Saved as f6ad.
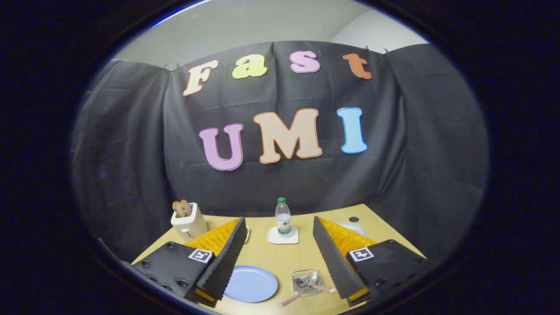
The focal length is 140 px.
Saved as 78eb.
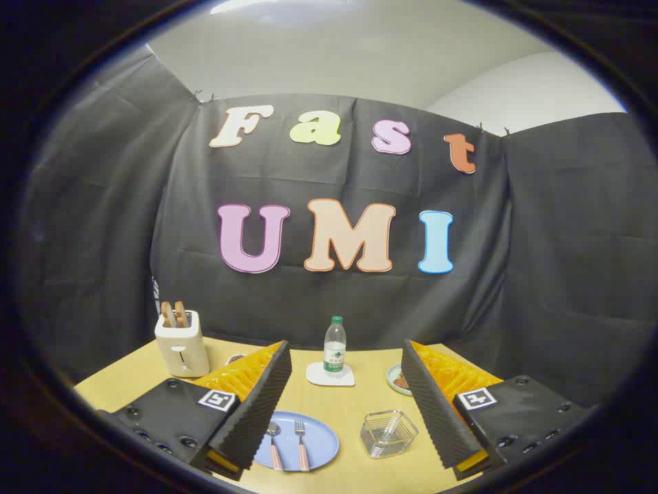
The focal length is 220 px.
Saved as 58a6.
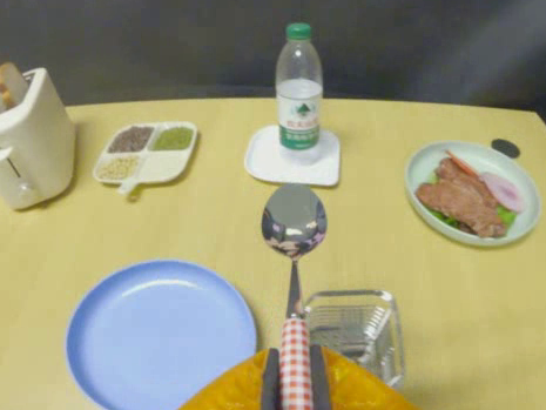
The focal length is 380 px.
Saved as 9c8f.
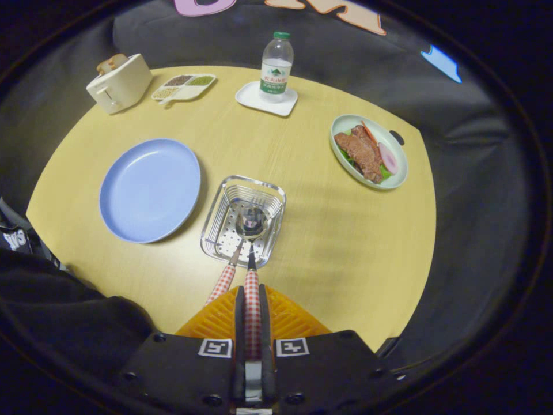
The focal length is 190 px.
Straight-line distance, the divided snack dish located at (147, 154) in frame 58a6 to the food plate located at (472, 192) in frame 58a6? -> Roughly 47.6cm.
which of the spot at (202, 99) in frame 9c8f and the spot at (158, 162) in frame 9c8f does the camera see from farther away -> The spot at (202, 99) in frame 9c8f.
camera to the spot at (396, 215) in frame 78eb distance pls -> Roughly 88.3cm.
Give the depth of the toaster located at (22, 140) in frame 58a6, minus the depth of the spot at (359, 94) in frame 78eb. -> -137.2cm.
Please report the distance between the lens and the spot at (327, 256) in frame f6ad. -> Roughly 8.7cm.
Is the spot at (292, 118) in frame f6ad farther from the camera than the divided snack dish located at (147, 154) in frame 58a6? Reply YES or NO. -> YES.
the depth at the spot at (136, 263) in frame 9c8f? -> Roughly 24.0cm.
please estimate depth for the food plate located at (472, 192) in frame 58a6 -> Roughly 44.1cm.
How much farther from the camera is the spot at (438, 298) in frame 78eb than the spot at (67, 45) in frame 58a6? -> 12.0cm.
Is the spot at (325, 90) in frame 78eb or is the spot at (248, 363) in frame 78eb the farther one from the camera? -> The spot at (325, 90) in frame 78eb.
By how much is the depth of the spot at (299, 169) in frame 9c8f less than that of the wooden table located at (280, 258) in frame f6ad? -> 9.2cm.
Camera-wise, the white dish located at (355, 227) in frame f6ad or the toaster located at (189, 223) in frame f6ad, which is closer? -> The toaster.
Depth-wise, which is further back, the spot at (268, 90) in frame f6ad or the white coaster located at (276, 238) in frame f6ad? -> The spot at (268, 90) in frame f6ad.
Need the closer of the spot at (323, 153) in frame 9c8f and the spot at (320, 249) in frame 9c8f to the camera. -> The spot at (320, 249) in frame 9c8f.
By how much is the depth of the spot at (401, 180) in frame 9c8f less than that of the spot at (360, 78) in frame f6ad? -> 35.5cm.
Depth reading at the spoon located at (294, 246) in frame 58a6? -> Roughly 19.3cm.
